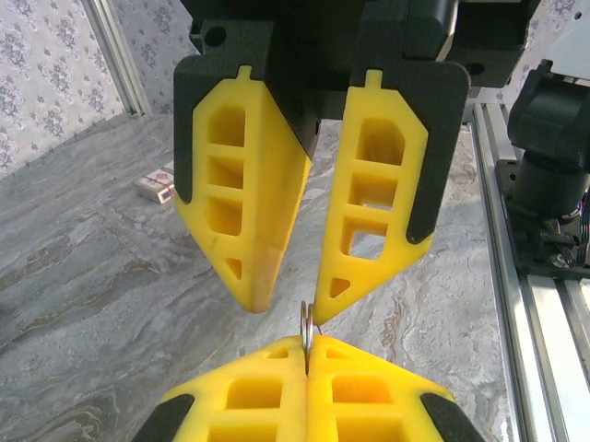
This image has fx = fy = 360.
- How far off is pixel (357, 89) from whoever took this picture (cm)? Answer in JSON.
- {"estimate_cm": 8}
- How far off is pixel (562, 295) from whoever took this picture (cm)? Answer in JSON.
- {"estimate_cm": 31}
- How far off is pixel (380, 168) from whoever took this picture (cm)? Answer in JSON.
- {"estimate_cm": 8}
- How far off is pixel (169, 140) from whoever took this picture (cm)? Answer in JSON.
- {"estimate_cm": 64}
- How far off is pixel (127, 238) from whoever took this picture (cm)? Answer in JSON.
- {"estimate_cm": 43}
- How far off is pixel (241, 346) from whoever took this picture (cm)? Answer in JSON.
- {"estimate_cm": 30}
